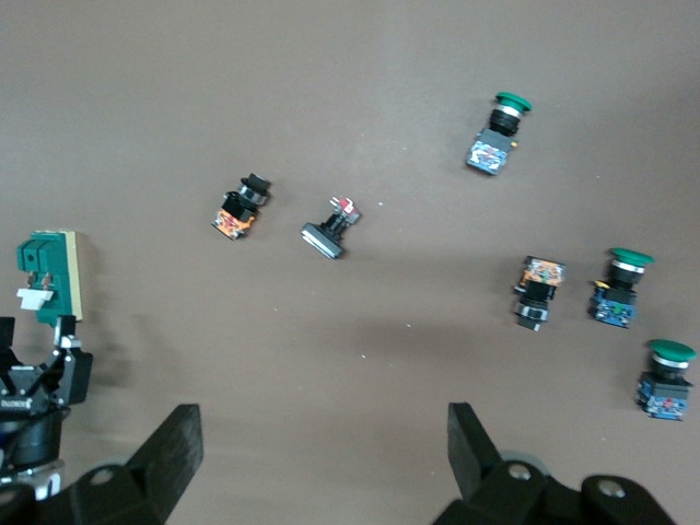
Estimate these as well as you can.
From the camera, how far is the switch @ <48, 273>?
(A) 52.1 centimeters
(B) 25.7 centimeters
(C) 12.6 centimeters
(A) 52.1 centimeters
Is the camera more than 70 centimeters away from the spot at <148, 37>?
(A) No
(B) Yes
(A) No
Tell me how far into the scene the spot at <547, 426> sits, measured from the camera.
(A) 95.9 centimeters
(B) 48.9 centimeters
(B) 48.9 centimeters
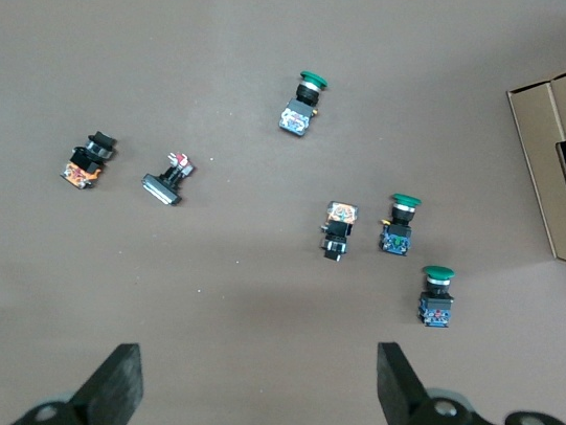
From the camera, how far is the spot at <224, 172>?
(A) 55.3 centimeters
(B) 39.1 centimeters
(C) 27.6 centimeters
(A) 55.3 centimeters
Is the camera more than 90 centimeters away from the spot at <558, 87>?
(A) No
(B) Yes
(A) No
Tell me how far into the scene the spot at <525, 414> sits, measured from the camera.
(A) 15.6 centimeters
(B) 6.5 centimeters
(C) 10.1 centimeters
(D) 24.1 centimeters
(C) 10.1 centimeters
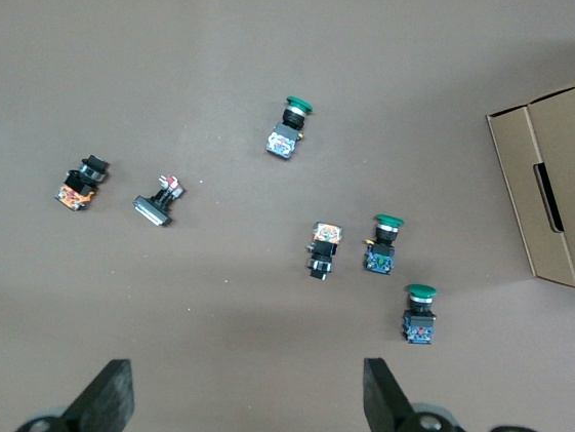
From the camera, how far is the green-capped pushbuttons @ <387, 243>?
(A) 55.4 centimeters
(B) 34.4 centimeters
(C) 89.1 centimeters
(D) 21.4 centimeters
(A) 55.4 centimeters
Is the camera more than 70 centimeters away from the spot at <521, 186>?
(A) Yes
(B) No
(B) No
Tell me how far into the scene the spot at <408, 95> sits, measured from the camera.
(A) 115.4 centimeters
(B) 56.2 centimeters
(B) 56.2 centimeters
